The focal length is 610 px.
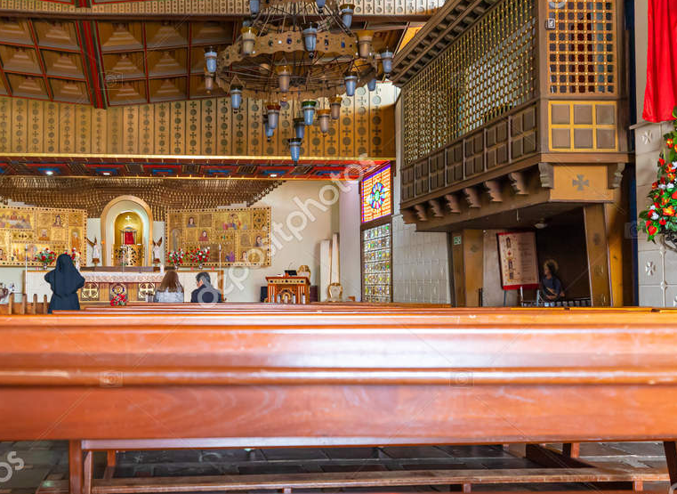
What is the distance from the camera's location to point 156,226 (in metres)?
13.8

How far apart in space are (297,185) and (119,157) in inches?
179

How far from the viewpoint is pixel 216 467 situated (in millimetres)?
2876

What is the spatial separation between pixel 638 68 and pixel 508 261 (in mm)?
3266

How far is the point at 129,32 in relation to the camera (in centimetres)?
995

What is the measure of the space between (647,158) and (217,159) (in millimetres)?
7142

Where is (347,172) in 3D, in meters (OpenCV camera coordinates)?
(0.03, -1.40, 12.75)

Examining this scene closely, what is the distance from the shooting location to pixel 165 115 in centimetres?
1154

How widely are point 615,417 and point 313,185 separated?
1357 centimetres

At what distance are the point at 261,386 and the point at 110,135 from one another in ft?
37.3

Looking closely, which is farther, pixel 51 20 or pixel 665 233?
pixel 51 20

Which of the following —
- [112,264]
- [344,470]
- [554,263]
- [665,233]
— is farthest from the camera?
[112,264]

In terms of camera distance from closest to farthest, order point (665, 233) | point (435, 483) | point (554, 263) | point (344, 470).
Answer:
point (435, 483)
point (344, 470)
point (665, 233)
point (554, 263)

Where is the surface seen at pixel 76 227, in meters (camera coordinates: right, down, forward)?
(-6.08, -0.49, 13.34)

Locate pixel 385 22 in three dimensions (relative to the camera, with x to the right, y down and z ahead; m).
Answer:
(0.56, -3.33, 10.37)

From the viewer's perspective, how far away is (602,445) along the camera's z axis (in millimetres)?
3844

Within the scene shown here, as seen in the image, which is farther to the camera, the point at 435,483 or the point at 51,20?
the point at 51,20

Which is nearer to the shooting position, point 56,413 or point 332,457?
point 56,413

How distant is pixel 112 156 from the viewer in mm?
11020

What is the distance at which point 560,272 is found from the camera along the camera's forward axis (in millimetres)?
9075

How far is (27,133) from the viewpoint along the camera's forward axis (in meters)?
10.8

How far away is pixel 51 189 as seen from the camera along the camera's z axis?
41.9 ft

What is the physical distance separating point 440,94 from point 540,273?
284cm
